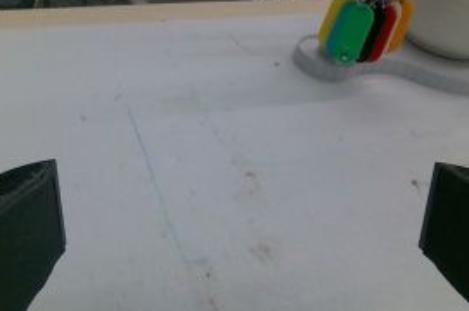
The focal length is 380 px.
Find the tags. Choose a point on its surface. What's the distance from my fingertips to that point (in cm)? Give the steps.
Where the fingertips would meet: pixel (236, 180), depth: about 11.4 cm
Tags: pixel (359, 28), depth: about 28.8 cm
Ahead = object depth - fingertip depth = 28.8 - 11.4 = 17.4 cm
Right of the fingertips: about 11.0 cm
Down from the fingertips: about -10.6 cm
Distance = sqrt(ahead^2 + right^2 + down^2) = sqrt(17.4^2 + 11.0^2 + (-10.6)^2) = 23.2 cm
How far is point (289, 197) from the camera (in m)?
0.234
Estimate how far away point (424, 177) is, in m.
0.262
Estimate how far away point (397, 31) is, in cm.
30.1
